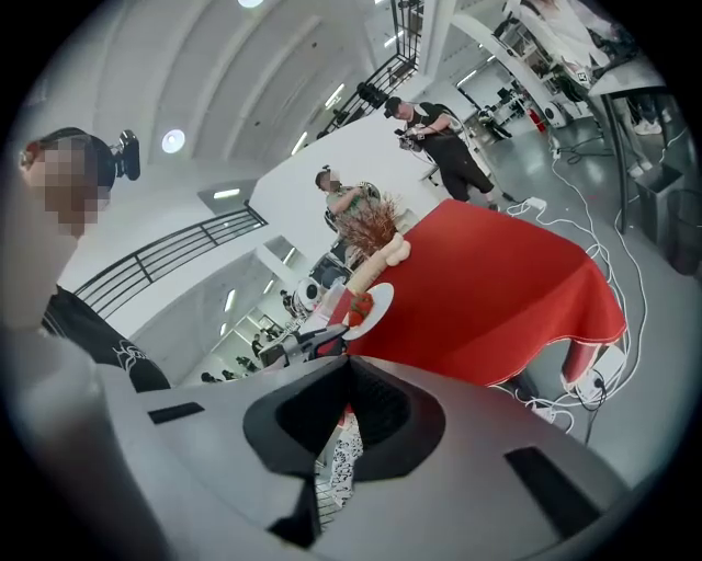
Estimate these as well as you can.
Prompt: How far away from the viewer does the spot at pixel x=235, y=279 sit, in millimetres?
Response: 3624 millimetres

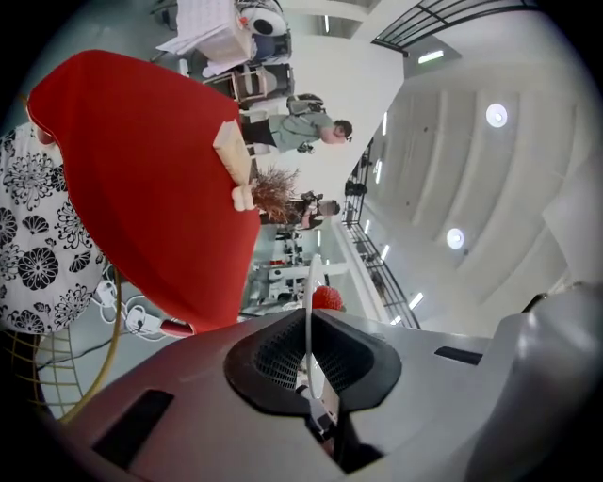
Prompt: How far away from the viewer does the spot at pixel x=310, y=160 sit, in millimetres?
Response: 2919 millimetres

